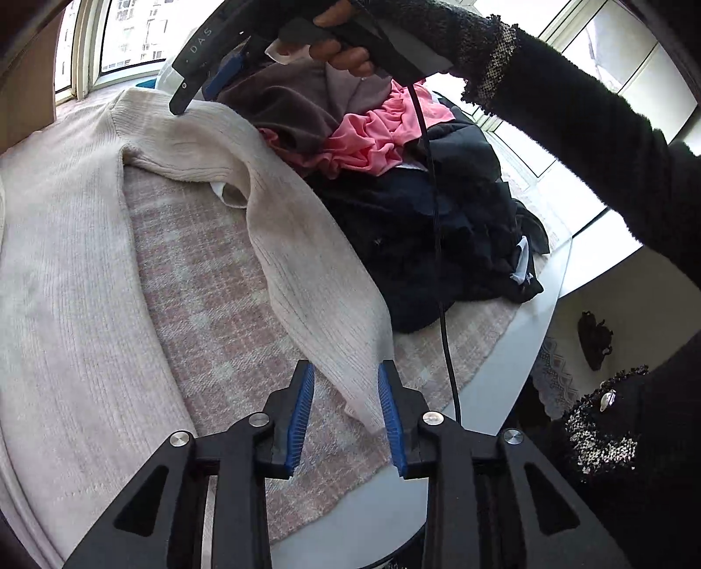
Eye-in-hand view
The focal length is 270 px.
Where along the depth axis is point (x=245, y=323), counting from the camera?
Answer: The depth is 6.7 inches.
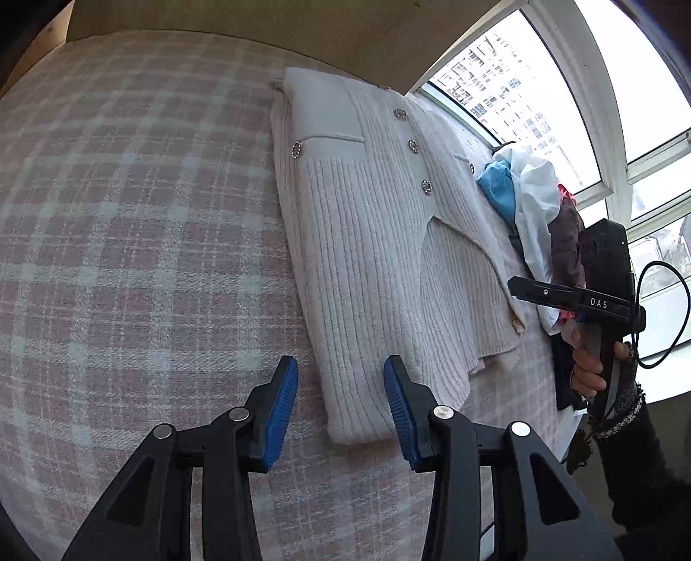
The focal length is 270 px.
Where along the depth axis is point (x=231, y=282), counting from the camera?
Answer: The depth is 5.0 inches.
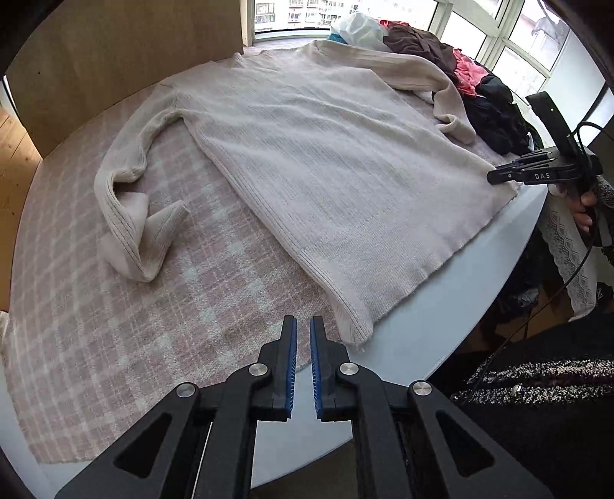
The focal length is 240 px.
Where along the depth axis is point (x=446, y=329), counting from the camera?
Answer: The depth is 7.2 inches.
